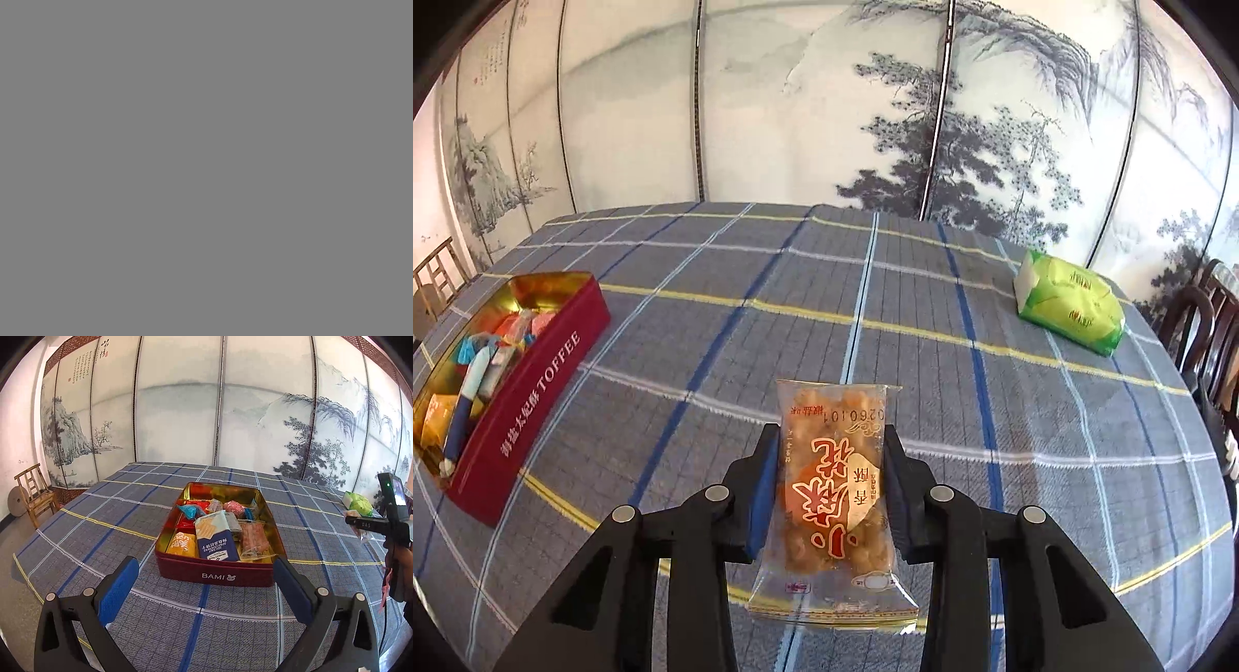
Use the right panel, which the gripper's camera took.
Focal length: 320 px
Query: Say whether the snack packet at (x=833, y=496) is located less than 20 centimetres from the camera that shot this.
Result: yes
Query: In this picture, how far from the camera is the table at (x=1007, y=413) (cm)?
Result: The table at (x=1007, y=413) sits about 20.7 centimetres away.
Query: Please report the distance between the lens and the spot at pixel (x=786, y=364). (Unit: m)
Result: It's about 0.233 metres away.
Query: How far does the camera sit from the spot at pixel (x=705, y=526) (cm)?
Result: The spot at pixel (x=705, y=526) sits about 6.3 centimetres away.
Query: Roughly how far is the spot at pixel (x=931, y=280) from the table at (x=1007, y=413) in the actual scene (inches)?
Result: It comes to 7.1 inches.
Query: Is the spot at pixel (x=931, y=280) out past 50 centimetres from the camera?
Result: no
